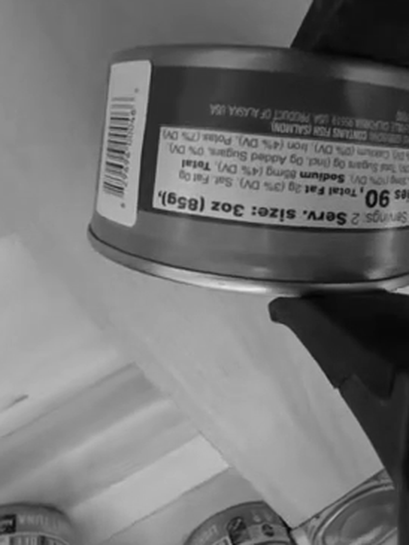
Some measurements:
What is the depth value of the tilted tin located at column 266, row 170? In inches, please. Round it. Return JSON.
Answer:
{"result_in": 3}
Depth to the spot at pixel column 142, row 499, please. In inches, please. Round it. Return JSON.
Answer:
{"result_in": 13}
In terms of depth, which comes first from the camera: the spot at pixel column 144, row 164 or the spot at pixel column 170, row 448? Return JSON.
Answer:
{"result": "spot at pixel column 144, row 164"}
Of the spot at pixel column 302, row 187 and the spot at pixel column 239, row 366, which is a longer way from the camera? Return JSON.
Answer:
{"result": "spot at pixel column 239, row 366"}
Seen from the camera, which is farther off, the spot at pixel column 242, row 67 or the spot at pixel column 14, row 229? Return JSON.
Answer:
{"result": "spot at pixel column 14, row 229"}
